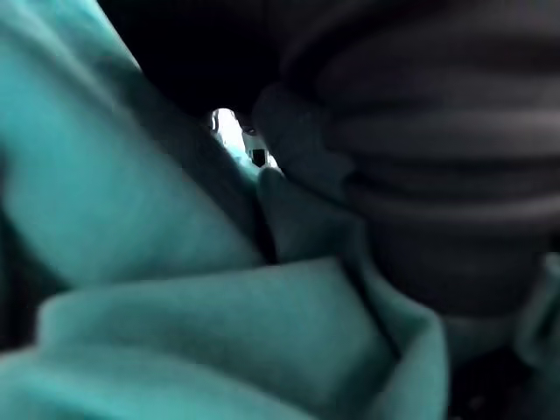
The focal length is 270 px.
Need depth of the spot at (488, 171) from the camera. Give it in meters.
It's roughly 0.074 meters from the lens.
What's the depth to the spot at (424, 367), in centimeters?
8.3 centimeters.
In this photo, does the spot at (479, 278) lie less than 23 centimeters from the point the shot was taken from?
Yep.
